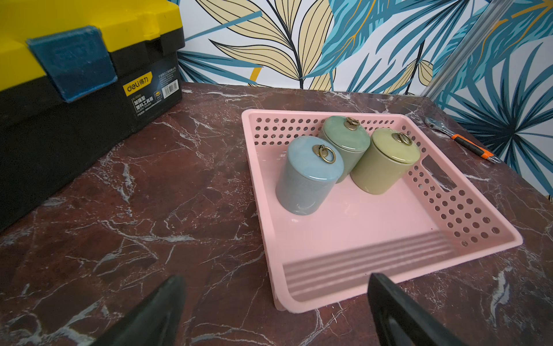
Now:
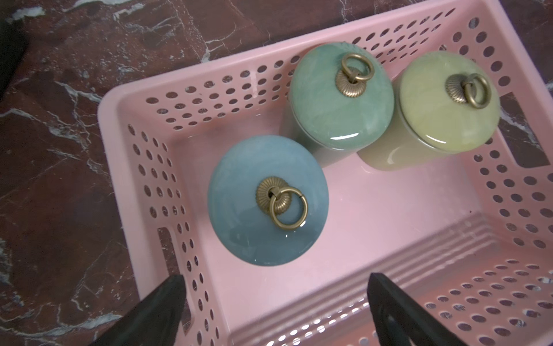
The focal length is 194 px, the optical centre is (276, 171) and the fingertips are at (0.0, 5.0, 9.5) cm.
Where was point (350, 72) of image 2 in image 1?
[350, 121]
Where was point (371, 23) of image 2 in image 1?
[355, 115]
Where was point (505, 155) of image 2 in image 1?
[436, 186]
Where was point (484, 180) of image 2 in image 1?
[433, 206]
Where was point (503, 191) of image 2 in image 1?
[444, 210]
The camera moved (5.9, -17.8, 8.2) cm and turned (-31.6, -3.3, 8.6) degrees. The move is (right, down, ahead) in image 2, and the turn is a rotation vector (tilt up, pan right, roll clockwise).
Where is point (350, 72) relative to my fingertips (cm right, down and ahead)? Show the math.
Same point in image 1: (350, 121)
Lens distortion: small
With the camera's turn undone = (350, 121) rotated by (31.6, 3.3, -8.6) degrees = (376, -54)
Disparity in y = -54 - 72 = -126 px
Pixels from centre = -54 - 171 = -225 px
Depth = (focal length * move down - pixels from centre * move ahead) / disparity = (194 * (-17.8) - (-225) * 8.2) / (-126) = (-3453.2 - (-1845)) / (-126) = -1608.2 / (-126) = 12.8 cm
Right of the camera ≈ 4.9 cm
Down from the camera ≈ -6.1 cm
Offset = (right, down, depth) - fingertips = (4.9, -6.1, 12.8) - (0.0, 5.0, 9.5) = (4.9, -11.1, 3.3) cm
Between the fingers? no
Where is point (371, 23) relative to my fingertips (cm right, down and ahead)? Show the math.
Same point in image 1: (355, 115)
Lens distortion: small
With the camera's turn undone = (355, 115) rotated by (31.6, 3.3, -8.6) degrees = (385, -69)
Disparity in y = -69 - 23 = -92 px
Pixels from centre = -69 - 171 = -240 px
Depth = (focal length * move down - pixels from centre * move ahead) / disparity = (194 * (-17.8) - (-240) * 8.2) / (-92) = (-3453.2 - (-1968)) / (-92) = -1485.2 / (-92) = 16.1 cm
Right of the camera ≈ 7.9 cm
Down from the camera ≈ -11.6 cm
Offset = (right, down, depth) - fingertips = (7.9, -11.6, 16.1) - (0.0, 5.0, 9.5) = (7.9, -16.6, 6.6) cm
Between the fingers? no
